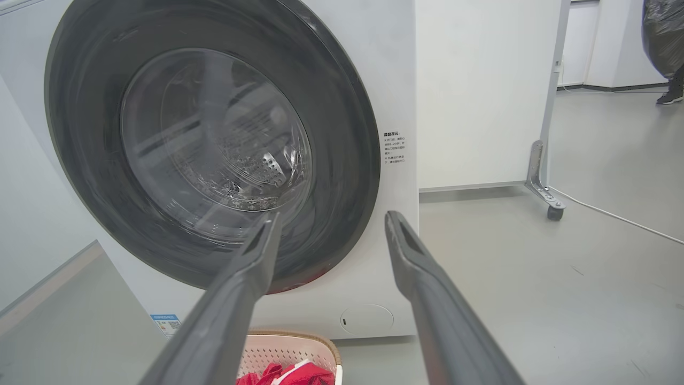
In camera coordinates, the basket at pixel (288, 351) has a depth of 49.9 centimeters.
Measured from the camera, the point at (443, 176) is 108.1 centimeters away.
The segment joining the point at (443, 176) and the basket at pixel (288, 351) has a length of 88.1 centimeters.
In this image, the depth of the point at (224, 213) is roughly 48.2 centimeters.
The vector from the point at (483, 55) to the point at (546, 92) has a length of 27.5 centimeters.
